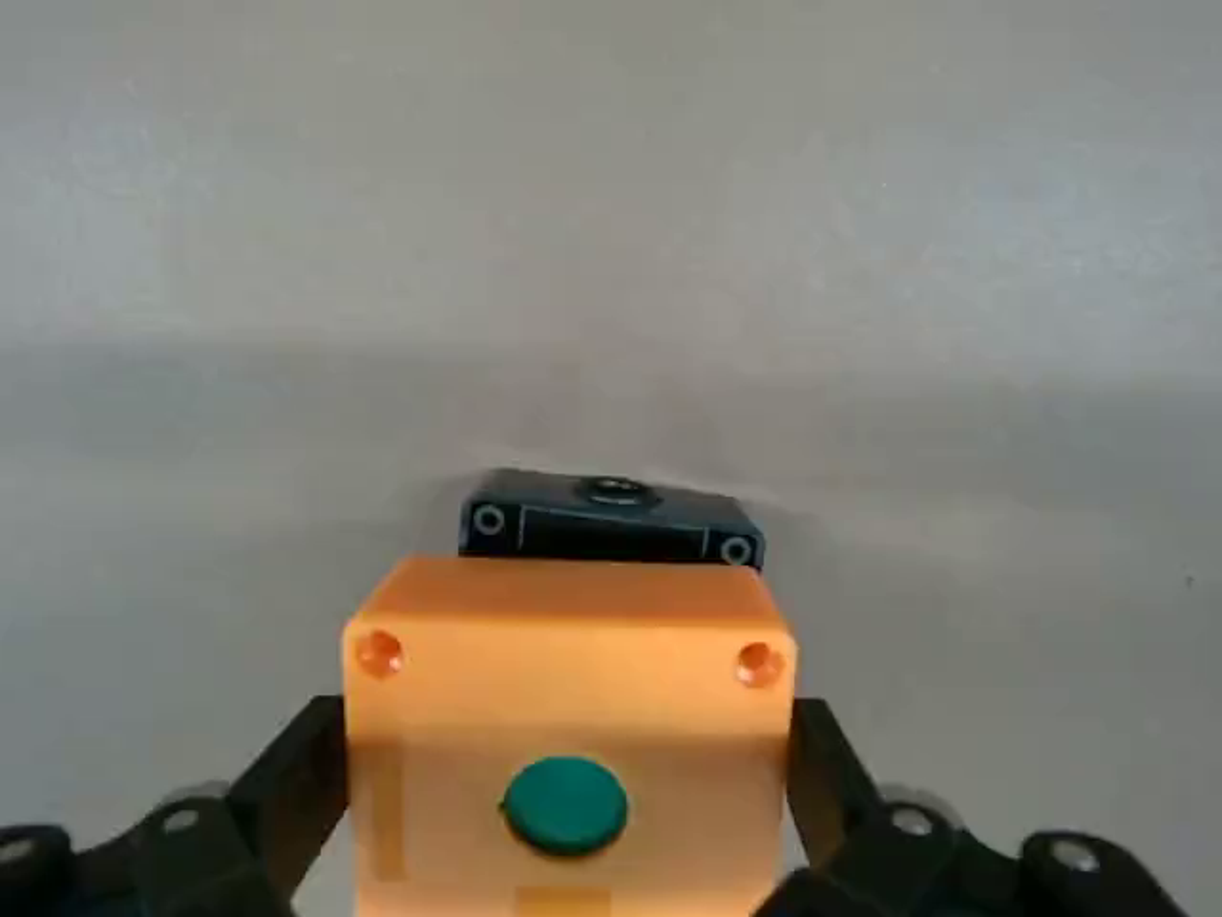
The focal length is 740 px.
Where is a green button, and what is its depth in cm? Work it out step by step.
Position in the image: (564, 807)
Opposite edges: (499, 807), (627, 807)
Span in the image = 627 - 499 = 128 px
Physical span ≈ 2.2 cm
Distance from the camera = focal length × physical span / span in the image = 740 × 2.2 / 128 = 12.7 cm
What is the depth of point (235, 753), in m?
0.215
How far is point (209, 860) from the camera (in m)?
0.087
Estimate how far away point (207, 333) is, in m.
0.192
